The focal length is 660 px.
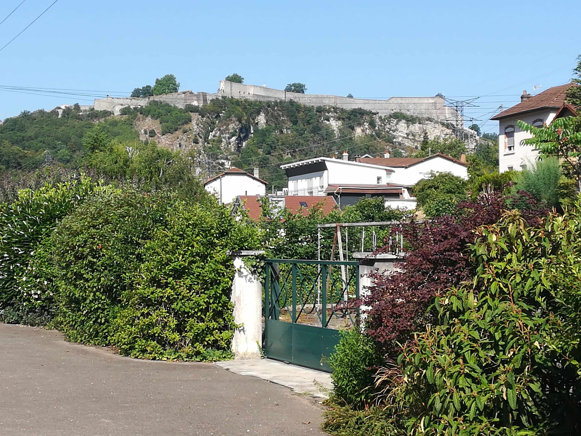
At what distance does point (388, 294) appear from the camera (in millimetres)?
6562

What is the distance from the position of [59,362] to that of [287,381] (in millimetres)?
4089

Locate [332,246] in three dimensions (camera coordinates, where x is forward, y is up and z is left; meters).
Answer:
(17.62, -0.76, -1.11)

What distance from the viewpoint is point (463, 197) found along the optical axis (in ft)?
136

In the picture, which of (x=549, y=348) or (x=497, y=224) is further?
(x=497, y=224)

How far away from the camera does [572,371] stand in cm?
454

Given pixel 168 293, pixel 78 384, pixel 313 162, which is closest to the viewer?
pixel 78 384

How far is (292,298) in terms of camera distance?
13.9 m

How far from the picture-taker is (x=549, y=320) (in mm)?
4570

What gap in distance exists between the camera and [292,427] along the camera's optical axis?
7047mm

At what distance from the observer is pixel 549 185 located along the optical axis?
98.1ft

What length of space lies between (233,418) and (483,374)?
363 cm

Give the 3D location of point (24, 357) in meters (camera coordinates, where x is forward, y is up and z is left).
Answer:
(11.42, -2.41, 4.59)

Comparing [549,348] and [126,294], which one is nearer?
[549,348]

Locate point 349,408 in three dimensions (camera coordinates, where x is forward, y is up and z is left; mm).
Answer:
(7125, -2047, -636)

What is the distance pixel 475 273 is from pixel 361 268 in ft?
9.01

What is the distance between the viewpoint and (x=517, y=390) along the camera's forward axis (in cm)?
443

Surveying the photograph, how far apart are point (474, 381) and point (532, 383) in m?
0.38

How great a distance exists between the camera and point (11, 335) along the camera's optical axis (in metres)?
14.3

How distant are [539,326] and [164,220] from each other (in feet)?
28.4

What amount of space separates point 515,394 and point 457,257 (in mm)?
1823

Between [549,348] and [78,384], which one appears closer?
[549,348]

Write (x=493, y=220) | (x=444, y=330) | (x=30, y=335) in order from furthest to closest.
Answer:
(x=30, y=335) > (x=493, y=220) > (x=444, y=330)
